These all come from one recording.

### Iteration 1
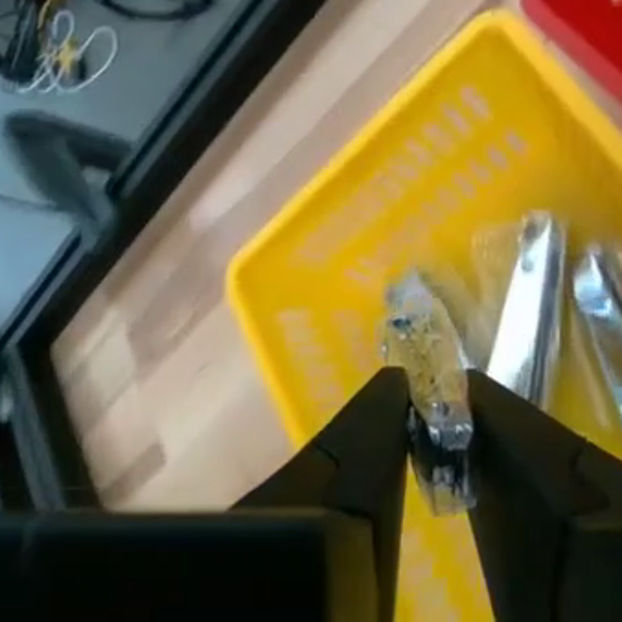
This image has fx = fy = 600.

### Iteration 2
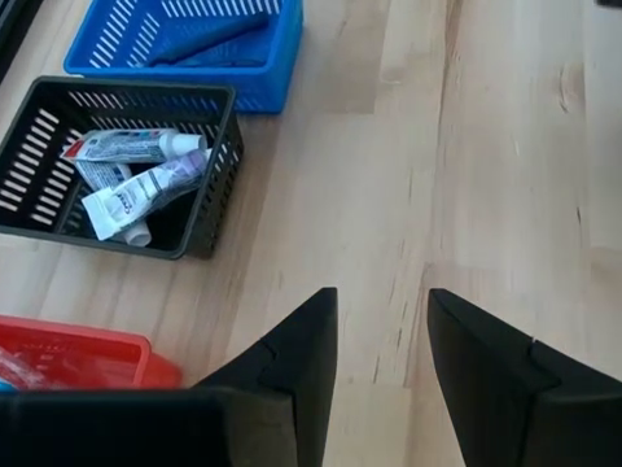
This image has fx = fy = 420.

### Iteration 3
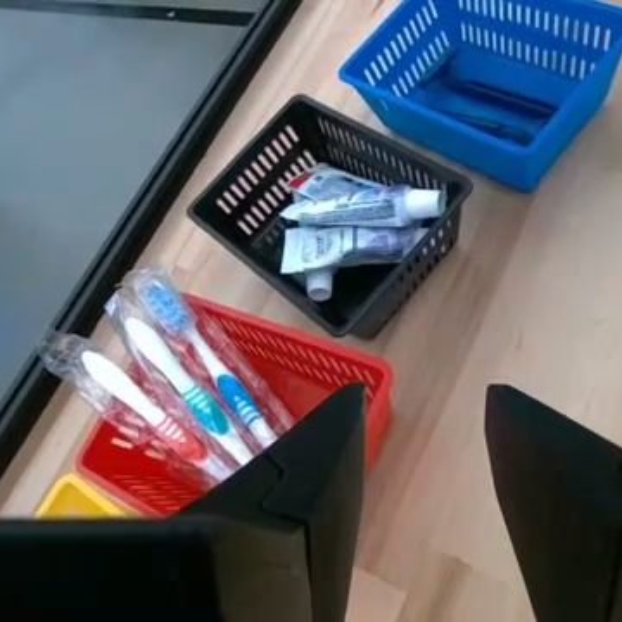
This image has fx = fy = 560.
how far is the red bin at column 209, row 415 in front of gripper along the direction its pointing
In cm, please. 16.1 cm.
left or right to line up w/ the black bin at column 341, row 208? Left.
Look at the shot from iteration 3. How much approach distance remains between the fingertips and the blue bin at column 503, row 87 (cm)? 32.7 cm.
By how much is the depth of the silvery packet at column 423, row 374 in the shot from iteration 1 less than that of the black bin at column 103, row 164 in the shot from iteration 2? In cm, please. 19.1 cm.
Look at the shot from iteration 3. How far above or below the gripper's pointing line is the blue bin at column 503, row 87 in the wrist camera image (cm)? 7.3 cm up.
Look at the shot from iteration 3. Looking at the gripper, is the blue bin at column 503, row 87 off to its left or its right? Right.
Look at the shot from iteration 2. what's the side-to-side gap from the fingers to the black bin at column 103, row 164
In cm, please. 18.1 cm left.
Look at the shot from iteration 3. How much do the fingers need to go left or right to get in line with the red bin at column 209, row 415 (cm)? 9.9 cm left.
